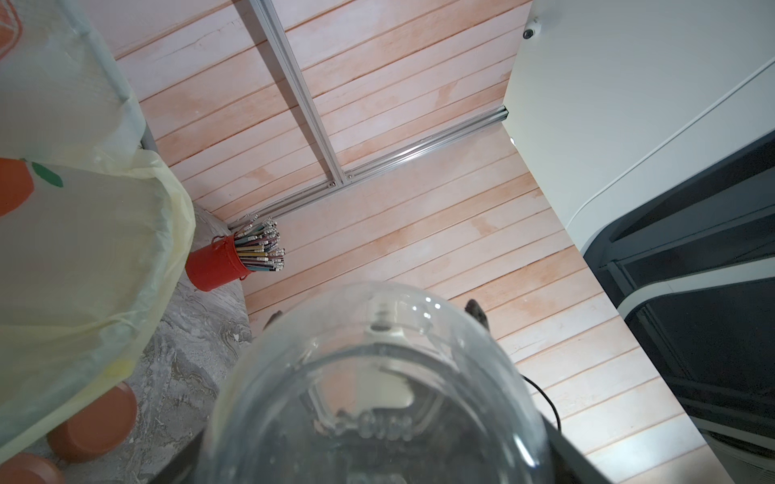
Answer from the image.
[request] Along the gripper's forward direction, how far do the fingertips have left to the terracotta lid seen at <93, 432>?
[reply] 12.4 centimetres.
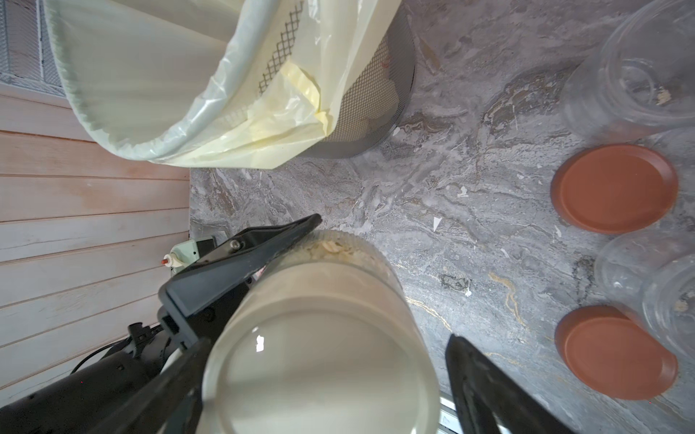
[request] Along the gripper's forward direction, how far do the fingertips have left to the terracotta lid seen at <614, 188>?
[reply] 16.3 centimetres.
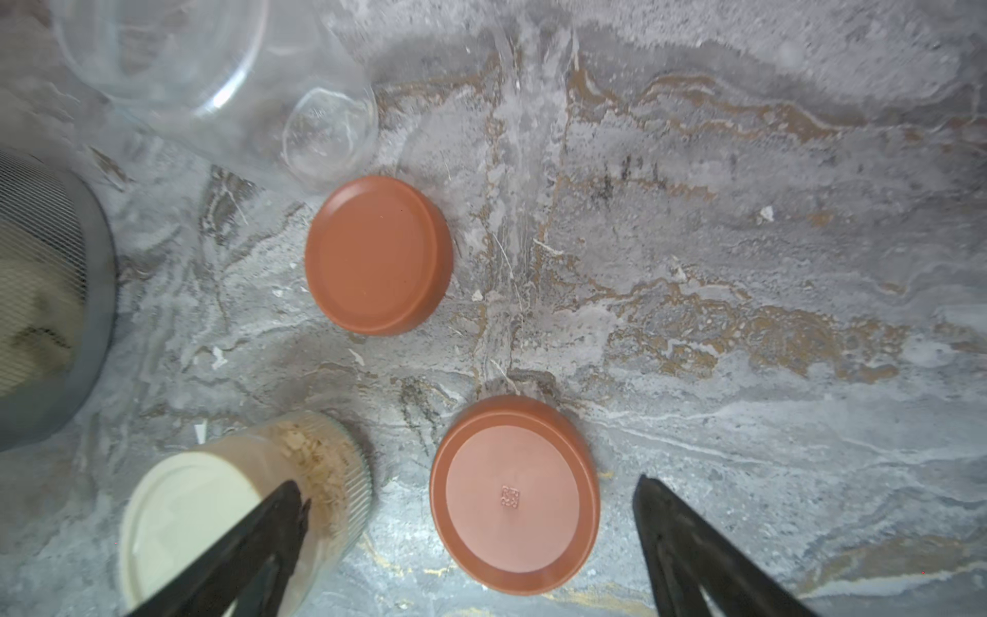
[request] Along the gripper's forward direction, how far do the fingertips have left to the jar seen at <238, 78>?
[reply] 8.6 centimetres.
